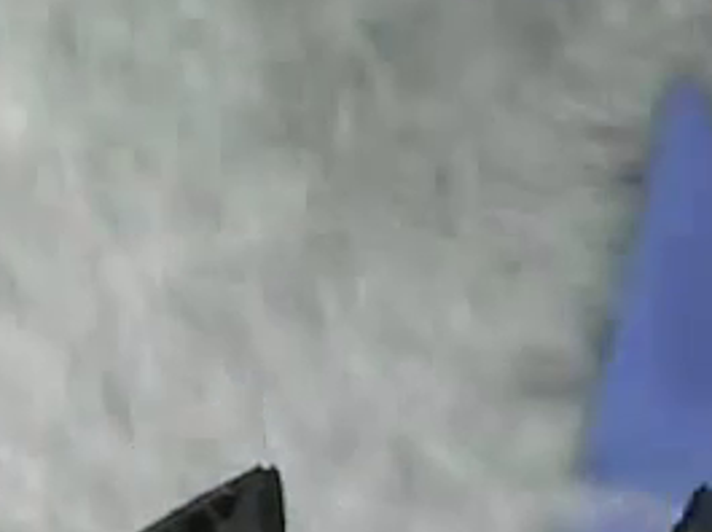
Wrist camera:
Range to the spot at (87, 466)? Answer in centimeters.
About 16.7 centimeters.
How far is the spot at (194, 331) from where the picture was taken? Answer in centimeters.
About 16.1 centimeters.
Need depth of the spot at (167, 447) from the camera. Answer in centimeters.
About 16.5 centimeters.
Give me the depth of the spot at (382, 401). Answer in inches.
About 6.3 inches.
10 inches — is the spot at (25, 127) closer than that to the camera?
Yes.
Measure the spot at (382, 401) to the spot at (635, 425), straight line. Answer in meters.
About 0.033 meters.
